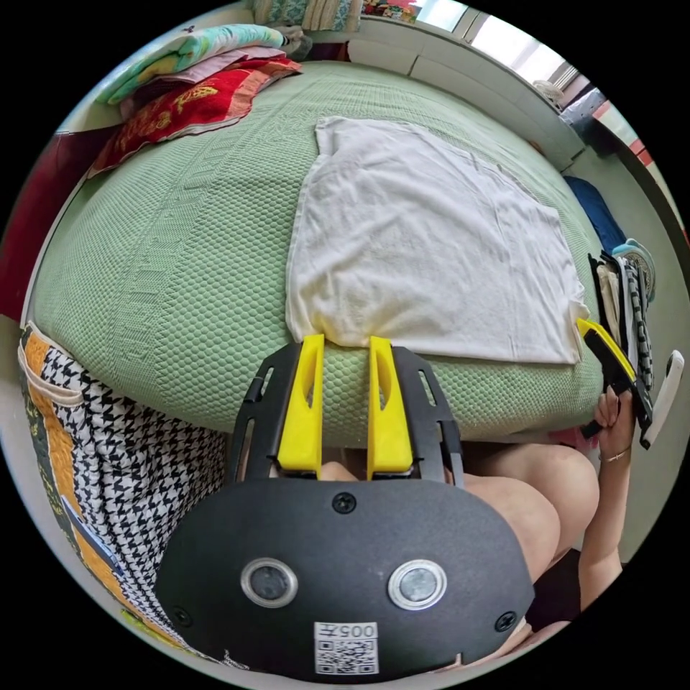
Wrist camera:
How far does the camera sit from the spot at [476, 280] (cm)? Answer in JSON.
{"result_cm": 17.8}
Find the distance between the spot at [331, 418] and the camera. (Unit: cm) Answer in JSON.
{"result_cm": 15.4}
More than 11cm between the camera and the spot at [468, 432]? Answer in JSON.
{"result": true}
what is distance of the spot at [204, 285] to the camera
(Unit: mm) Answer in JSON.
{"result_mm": 145}
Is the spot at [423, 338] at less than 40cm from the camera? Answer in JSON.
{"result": true}
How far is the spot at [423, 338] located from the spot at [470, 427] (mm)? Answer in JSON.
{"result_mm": 116}
